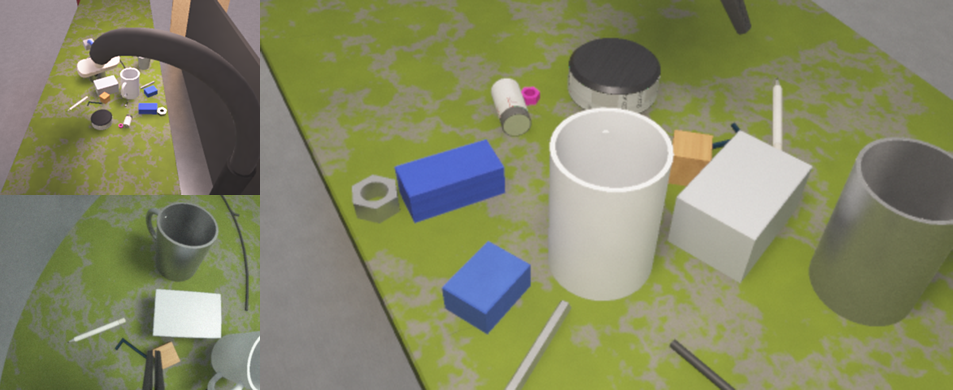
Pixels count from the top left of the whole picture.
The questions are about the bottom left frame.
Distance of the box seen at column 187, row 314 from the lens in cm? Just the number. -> 20.2
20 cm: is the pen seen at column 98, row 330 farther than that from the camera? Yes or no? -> Yes.
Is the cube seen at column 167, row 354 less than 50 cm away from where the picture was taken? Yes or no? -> Yes.
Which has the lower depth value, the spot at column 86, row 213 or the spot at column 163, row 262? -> spot at column 163, row 262
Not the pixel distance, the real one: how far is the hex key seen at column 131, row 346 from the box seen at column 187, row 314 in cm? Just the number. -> 10.4
